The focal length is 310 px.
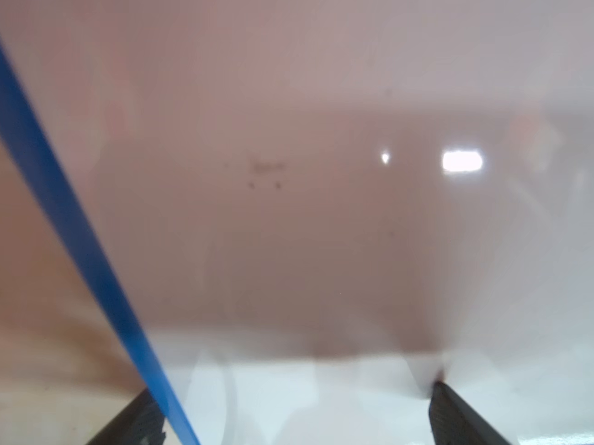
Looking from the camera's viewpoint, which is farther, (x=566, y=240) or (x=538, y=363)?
(x=538, y=363)

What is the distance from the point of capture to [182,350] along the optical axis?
0.081 m

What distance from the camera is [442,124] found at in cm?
4.5

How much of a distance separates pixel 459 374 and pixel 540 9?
0.298ft

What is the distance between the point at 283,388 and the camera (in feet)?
0.315

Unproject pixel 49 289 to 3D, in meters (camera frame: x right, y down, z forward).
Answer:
(-0.052, 0.013, 0.065)

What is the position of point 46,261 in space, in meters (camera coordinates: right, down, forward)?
(-0.049, 0.007, 0.061)

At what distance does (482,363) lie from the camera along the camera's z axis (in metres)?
0.090

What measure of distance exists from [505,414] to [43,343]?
0.493 feet

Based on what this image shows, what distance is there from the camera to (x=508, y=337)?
82mm

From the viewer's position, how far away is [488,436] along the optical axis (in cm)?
7.0

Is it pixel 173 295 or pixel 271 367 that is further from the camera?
pixel 271 367

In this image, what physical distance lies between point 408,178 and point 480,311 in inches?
1.75

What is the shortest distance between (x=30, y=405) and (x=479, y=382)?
0.465 feet

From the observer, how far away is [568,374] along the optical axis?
9.6cm

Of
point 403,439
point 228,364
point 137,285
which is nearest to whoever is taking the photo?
point 137,285

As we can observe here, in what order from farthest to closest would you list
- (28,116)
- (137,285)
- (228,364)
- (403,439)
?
1. (403,439)
2. (228,364)
3. (137,285)
4. (28,116)

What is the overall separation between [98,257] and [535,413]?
15.2 centimetres

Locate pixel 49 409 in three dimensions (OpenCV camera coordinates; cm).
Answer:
(-7.9, 5.6, 9.9)

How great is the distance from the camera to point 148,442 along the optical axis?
8.6cm

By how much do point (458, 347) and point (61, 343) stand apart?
104 millimetres

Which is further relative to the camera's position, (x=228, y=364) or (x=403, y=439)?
(x=403, y=439)

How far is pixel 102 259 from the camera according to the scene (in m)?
0.060
